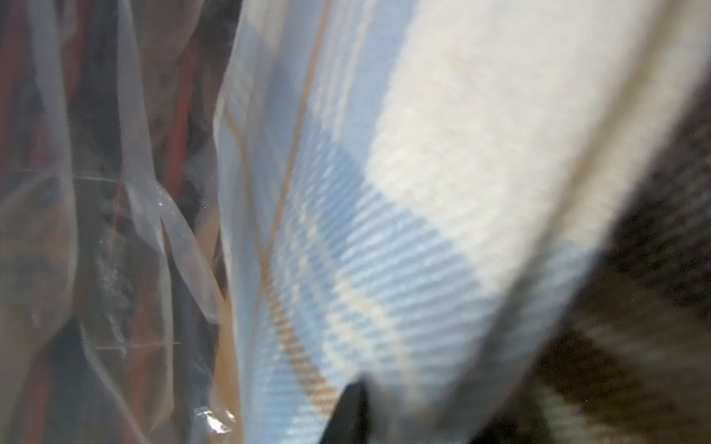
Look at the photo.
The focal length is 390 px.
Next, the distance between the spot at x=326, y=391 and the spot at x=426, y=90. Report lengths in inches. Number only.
2.9

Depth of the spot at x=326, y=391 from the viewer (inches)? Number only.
4.0

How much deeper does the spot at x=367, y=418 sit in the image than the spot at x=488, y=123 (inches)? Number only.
1.2

